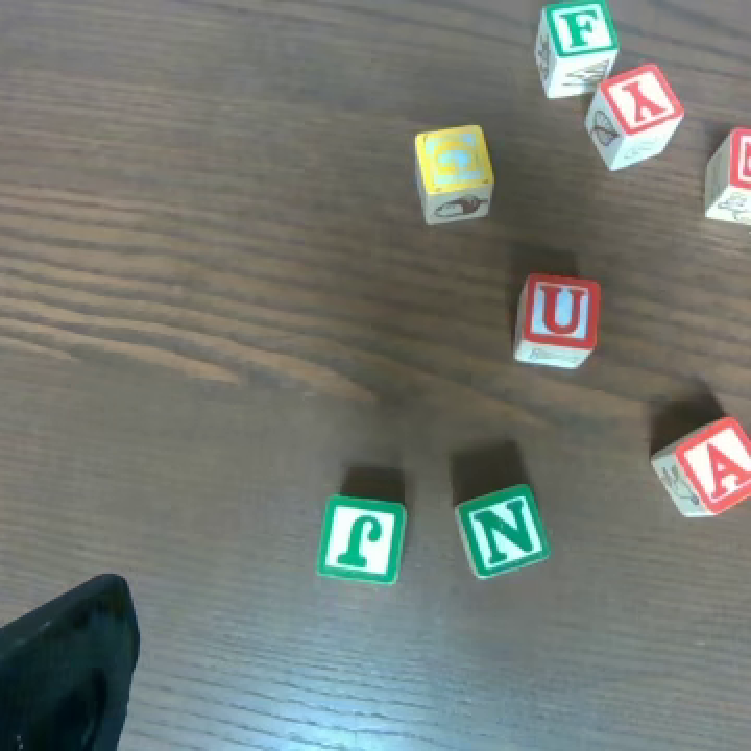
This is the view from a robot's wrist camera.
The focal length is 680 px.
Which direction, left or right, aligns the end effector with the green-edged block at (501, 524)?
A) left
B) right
B)
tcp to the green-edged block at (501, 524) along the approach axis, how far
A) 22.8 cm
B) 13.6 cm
B)
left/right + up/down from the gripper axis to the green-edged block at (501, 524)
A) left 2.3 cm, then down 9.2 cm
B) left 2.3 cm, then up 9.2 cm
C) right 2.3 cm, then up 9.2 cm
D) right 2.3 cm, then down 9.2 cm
D)
